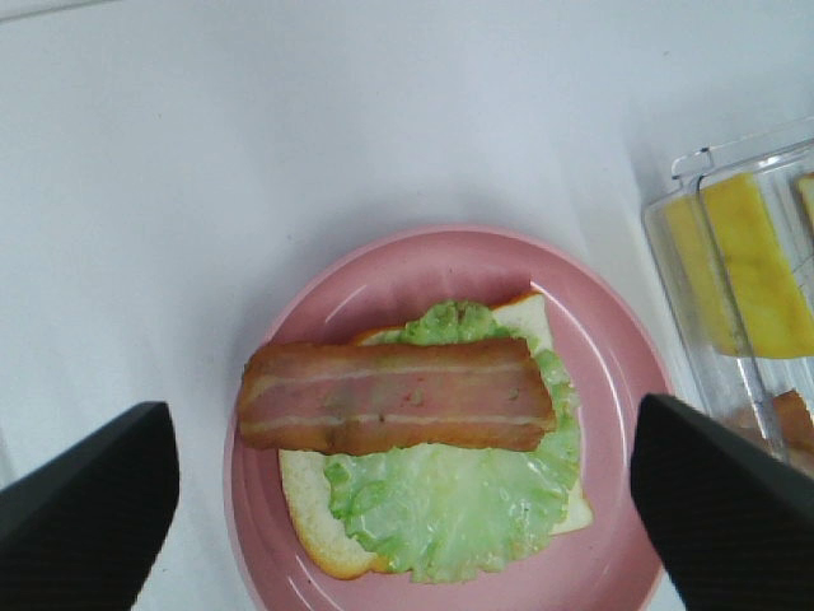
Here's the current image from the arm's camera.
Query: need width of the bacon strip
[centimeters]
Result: My estimate is 4.3 centimetres.
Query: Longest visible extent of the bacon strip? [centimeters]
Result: Looks like 13.3 centimetres.
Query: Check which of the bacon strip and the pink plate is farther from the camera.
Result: The pink plate is deeper.
